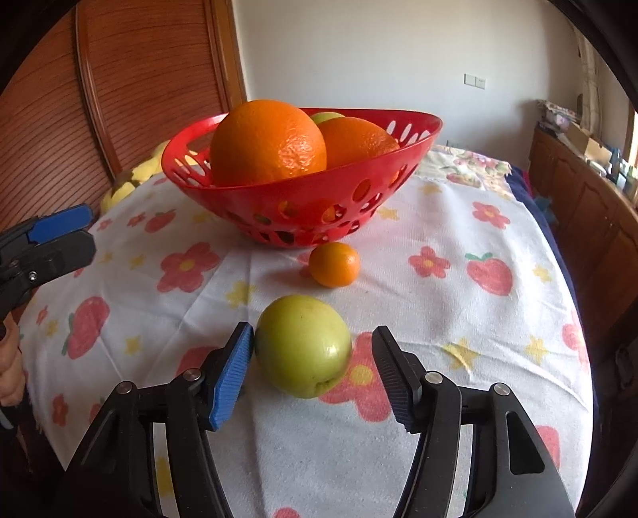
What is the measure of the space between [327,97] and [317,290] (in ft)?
6.718

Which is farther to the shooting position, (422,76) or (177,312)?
(422,76)

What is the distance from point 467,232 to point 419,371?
0.610 ft

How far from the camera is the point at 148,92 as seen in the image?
24.15 inches

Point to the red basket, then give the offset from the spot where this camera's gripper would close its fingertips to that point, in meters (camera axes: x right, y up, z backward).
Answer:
(303, 199), offset (-0.006, 0.070, 0.003)

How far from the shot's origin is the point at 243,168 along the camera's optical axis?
0.395 ft

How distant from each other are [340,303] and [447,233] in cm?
13.0

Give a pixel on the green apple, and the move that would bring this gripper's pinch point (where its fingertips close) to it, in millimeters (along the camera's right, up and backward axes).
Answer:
(303, 345), offset (-5, 2, 29)

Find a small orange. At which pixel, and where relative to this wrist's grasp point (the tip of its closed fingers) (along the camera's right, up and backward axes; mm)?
(334, 264), offset (13, 36, -32)

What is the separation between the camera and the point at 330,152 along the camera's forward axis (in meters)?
0.172

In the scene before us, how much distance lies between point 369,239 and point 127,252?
277 mm

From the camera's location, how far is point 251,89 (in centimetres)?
179.5

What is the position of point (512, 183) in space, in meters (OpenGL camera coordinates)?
(0.928, 0.370, -0.813)

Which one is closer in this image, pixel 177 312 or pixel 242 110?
pixel 242 110

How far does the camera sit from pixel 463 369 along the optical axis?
0.397 ft

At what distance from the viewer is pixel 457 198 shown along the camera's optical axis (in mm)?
255

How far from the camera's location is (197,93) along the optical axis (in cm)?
84.7

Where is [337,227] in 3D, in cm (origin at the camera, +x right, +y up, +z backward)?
(1.8, 2.6, -17.4)

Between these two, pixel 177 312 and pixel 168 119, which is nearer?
pixel 177 312

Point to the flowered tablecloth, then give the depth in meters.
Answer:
(459, 303), 0.155 meters

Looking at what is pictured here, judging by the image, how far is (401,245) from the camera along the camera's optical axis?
204 millimetres
